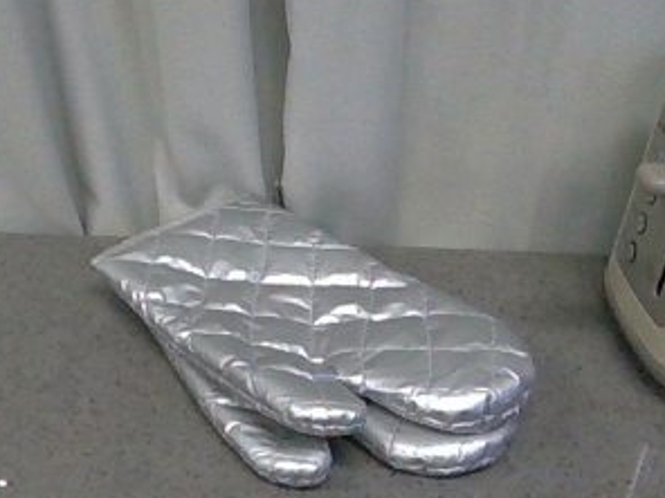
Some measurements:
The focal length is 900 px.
1. What's the distance to the silver quilted oven mitts at pixel <313, 339> from the camera position? Measure in cm. Tell me briefly.
Roughly 54.4 cm.
2. What's the distance to the spot at <263, 496> from the camera position? Measure in cm. Tell me briefly.
Roughly 46.9 cm.
3. What's the distance to the spot at <48, 449> from the camera position? Measure in cm. Tell me briefly.
Roughly 47.8 cm.
4. What's the distance to the spot at <64, 191> from the camera position? Measure in cm. Tell me briefly.
Roughly 65.7 cm.
5. What's the distance to the spot at <412, 328> from the camera position? Measure in cm. Tell me briefly.
Roughly 54.1 cm.
6. What's the distance to the spot at <380, 393> from the camera position? Measure in cm. Tell me briefly.
Roughly 49.7 cm.
7. Along the viewing direction, how far away is the spot at <396, 463>? Measure in cm. Tell me briefly.
49.0 cm from the camera.
